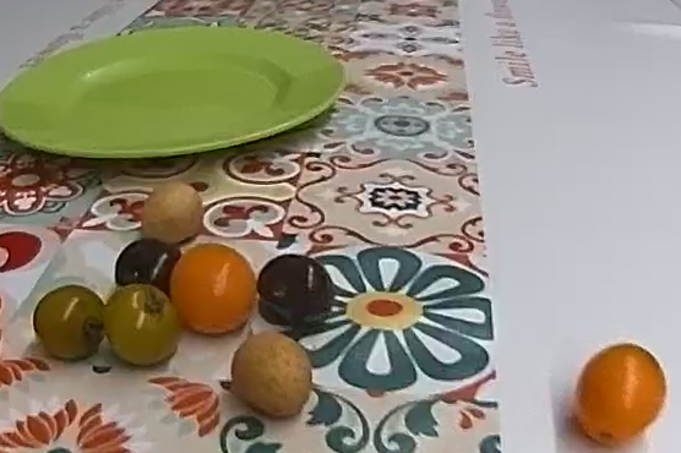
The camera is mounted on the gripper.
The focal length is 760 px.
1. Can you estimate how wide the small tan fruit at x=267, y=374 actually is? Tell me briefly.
Something like 28 mm.
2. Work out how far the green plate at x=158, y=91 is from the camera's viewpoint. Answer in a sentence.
It's about 482 mm away.
